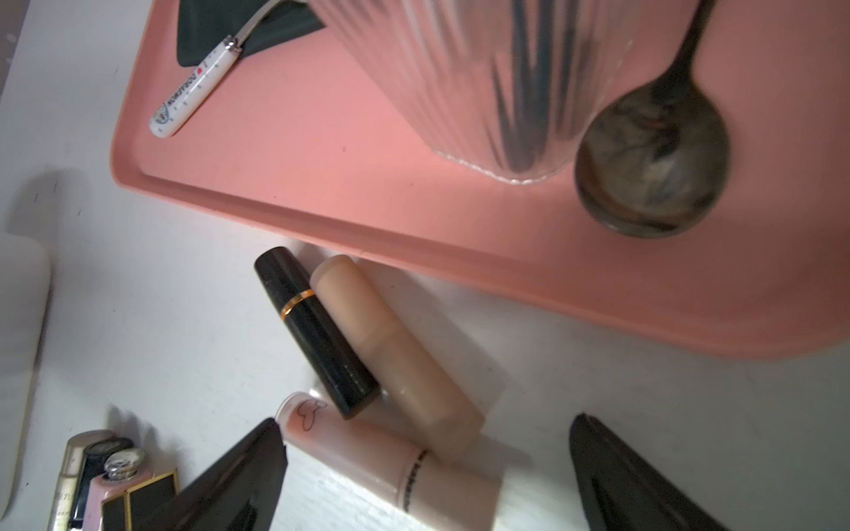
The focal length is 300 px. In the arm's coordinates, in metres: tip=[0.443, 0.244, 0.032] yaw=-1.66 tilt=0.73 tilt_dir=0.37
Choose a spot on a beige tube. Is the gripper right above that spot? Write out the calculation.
Beige tube: at (429, 397)
Going straight down, the gripper lands at: (433, 427)
Offset right in the image ≈ -0.002 m
Offset up in the image ≈ 0.009 m
Image right, in the arm's axes = (cos(yaw), sin(yaw)) = (cos(-1.66), sin(-1.66)) = (-0.089, -0.996)
Image up, in the arm's axes = (-sin(yaw), cos(yaw)) = (0.996, -0.089)
Move = offset right * image right + offset up * image up = -0.002 * (-0.089, -0.996) + 0.009 * (0.996, -0.089) = (0.009, 0.001) m
Target = tip + move = (0.443, 0.244) + (0.009, 0.001) = (0.452, 0.245) m
Length of the move = sqrt(0.009^2 + 0.001^2) = 0.009 m
Lined up (within 0.02 m)? 0.009 < 0.02, so yes
